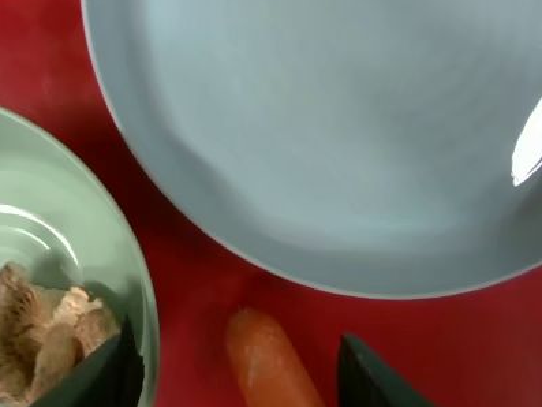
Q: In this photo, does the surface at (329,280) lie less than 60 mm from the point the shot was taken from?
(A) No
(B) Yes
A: A
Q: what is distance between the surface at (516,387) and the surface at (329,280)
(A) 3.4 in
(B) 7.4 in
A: A
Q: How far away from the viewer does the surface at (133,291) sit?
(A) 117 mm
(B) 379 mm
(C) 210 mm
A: A
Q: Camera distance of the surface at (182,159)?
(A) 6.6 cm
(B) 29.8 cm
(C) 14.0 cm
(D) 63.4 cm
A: C
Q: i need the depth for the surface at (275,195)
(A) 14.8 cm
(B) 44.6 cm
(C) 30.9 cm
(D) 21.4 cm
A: A
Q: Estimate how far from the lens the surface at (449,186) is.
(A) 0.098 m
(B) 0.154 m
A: B
